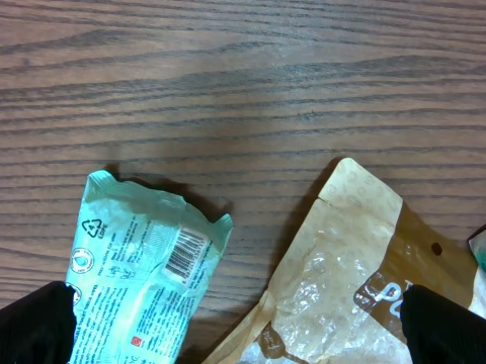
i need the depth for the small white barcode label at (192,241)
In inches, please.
6.6

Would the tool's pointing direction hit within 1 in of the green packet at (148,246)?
No.

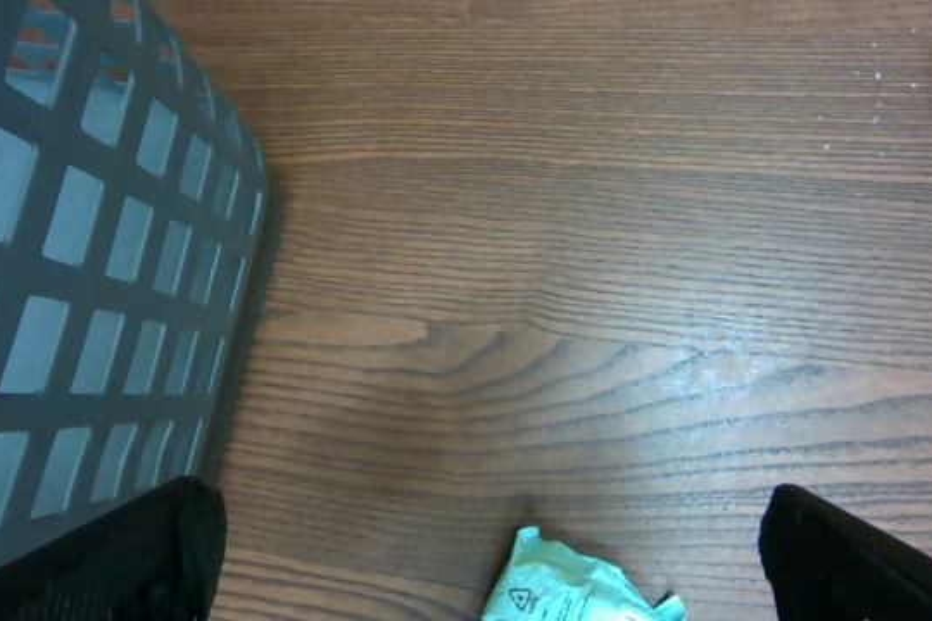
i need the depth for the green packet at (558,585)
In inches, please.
9.0

